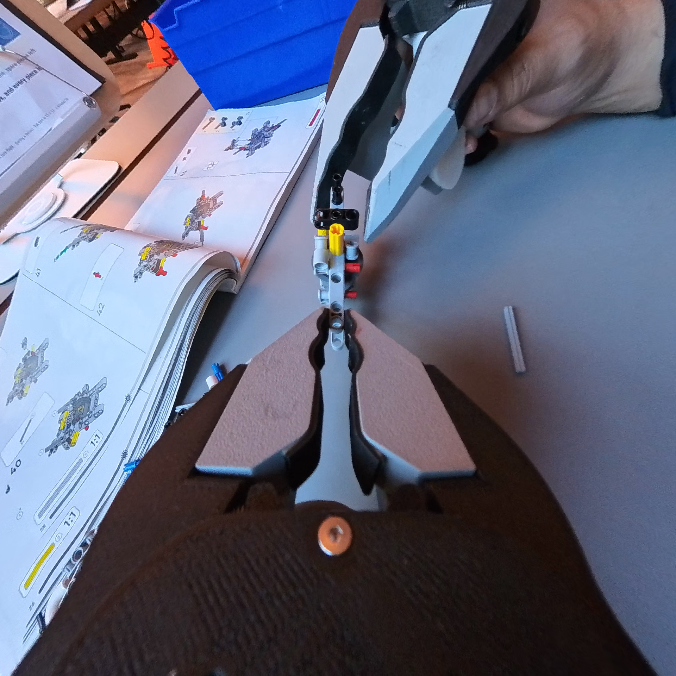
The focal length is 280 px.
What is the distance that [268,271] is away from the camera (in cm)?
23.5

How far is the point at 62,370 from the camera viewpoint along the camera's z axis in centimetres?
22.9

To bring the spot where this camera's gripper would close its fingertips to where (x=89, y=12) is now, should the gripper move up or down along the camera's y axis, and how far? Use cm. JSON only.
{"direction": "up", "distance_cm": 133.2}

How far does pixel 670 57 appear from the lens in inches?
6.48

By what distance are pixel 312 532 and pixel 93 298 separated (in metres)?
0.262

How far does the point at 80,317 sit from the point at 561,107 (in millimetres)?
371

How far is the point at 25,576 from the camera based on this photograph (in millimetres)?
171

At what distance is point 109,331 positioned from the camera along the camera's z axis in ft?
0.699

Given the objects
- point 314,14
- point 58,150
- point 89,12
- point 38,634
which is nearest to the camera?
point 38,634

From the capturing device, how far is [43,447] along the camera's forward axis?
0.690ft

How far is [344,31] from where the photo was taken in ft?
0.524

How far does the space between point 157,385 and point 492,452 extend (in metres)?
0.202

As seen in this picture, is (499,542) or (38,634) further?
(38,634)

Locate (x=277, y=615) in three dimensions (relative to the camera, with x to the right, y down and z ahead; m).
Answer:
(-0.009, 0.040, 0.041)

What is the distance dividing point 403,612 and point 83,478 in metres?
0.239

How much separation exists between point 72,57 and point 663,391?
620 mm

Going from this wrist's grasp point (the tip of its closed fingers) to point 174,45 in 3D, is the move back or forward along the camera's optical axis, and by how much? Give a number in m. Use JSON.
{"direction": "forward", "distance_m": 0.171}

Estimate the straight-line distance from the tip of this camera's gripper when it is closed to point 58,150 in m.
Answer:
0.401

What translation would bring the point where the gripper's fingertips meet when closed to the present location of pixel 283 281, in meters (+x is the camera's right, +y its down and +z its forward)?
(-0.043, -0.030, 0.073)

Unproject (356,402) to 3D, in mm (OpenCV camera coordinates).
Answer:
(5, 18, 81)

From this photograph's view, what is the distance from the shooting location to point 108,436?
196mm

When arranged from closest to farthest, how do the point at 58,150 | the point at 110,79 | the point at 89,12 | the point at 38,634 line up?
the point at 38,634 → the point at 58,150 → the point at 110,79 → the point at 89,12

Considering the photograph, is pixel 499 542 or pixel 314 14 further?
pixel 314 14

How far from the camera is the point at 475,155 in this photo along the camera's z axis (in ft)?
0.720

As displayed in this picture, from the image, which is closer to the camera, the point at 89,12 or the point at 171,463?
the point at 171,463

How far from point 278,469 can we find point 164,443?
29 mm

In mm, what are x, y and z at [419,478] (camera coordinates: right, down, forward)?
(18, 31, 63)
